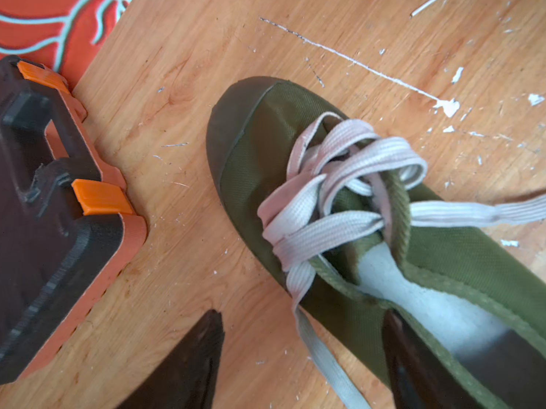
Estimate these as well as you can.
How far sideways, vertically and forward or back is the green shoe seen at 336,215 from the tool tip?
Right 0.014 meters, up 0.036 meters, forward 0.015 meters.

